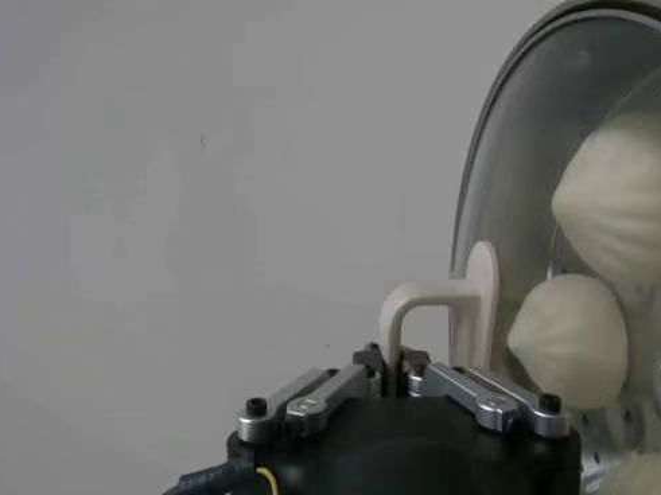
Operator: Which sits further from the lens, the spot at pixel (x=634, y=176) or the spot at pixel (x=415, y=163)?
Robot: spot at pixel (x=415, y=163)
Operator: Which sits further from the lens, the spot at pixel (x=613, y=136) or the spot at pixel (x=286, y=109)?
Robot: spot at pixel (x=286, y=109)
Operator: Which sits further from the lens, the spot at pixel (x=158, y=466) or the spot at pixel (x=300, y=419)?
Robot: spot at pixel (x=158, y=466)
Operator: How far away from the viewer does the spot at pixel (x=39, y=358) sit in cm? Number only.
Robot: 53.3
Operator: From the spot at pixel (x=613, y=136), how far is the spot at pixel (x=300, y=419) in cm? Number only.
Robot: 17.4
